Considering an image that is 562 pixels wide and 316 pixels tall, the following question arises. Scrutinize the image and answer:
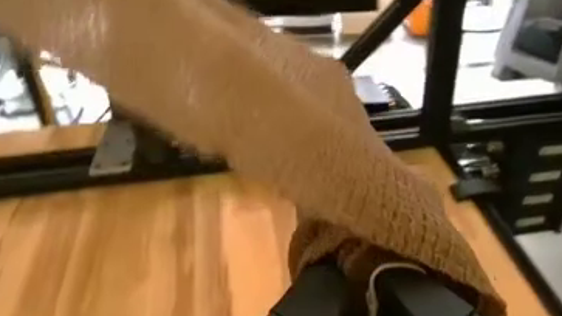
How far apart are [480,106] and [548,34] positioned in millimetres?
957

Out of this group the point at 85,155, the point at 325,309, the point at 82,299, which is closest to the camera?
the point at 325,309

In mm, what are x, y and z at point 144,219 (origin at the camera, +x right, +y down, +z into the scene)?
(-158, 72, 585)

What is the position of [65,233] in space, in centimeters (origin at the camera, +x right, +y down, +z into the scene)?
(-24.5, 8.6, 57.3)

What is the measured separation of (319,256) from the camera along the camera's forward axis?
9.9 centimetres

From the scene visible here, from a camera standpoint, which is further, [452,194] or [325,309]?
[452,194]

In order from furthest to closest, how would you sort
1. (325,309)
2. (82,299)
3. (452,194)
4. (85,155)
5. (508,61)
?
(508,61) → (85,155) → (452,194) → (82,299) → (325,309)

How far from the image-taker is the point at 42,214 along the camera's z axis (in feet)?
1.98

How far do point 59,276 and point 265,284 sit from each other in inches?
8.43

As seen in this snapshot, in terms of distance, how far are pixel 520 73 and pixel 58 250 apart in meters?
1.47

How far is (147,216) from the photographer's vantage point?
588 millimetres

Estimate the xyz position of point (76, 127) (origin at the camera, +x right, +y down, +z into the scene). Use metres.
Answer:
(-0.303, -0.044, 0.757)

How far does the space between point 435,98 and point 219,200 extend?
0.983 ft

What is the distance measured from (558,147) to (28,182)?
2.391 ft

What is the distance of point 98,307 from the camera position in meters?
0.47

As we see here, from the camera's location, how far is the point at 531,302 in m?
0.44

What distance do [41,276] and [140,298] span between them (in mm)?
117

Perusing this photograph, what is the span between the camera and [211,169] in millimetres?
660

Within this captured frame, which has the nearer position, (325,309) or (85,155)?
(325,309)

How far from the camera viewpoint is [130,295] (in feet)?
1.59

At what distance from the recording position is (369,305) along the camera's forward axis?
0.297 feet

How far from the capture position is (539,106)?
734mm
